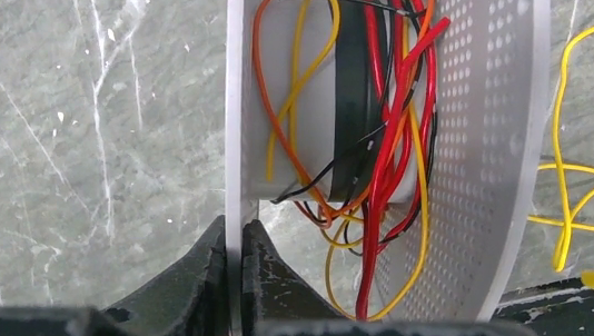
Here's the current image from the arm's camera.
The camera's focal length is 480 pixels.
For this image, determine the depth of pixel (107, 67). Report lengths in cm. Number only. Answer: 30.0
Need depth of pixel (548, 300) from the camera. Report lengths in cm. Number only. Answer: 34.5
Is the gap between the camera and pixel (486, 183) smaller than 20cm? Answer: yes
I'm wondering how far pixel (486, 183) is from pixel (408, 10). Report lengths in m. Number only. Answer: 0.061
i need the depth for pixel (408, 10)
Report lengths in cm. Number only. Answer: 15.8
